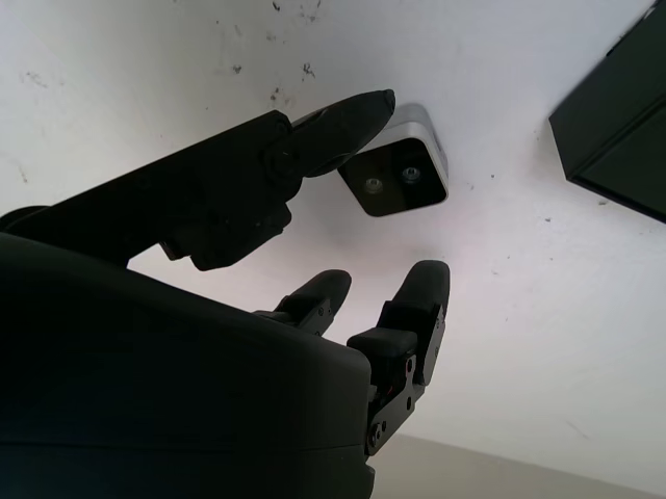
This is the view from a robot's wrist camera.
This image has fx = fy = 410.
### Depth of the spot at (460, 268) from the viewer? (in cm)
About 25 centimeters.

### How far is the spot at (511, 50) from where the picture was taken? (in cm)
It's about 15 centimeters away.

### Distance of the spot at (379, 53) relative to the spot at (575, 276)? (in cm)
The distance is about 18 centimeters.

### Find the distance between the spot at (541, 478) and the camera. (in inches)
Looks like 24 inches.

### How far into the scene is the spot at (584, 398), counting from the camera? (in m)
About 0.39 meters from the camera.

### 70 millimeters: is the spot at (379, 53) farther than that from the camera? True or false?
true

